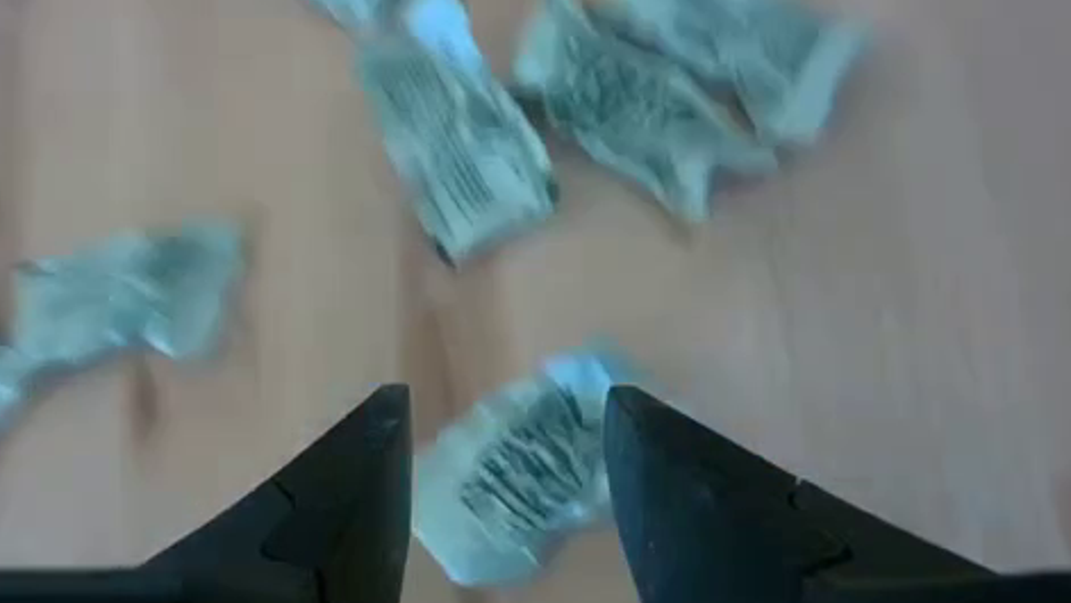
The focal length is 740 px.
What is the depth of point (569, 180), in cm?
15.4
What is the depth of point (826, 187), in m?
0.143
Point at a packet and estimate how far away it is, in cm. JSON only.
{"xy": [510, 469], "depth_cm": 13.7}
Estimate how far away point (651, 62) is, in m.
0.151
